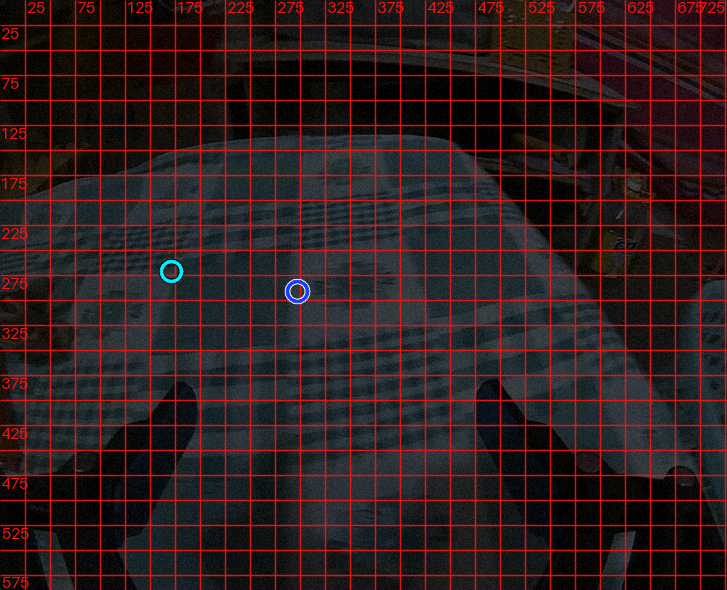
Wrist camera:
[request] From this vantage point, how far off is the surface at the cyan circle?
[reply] About 238 mm
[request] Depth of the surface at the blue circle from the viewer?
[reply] About 228 mm
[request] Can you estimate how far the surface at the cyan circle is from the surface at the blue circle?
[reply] About 93 mm
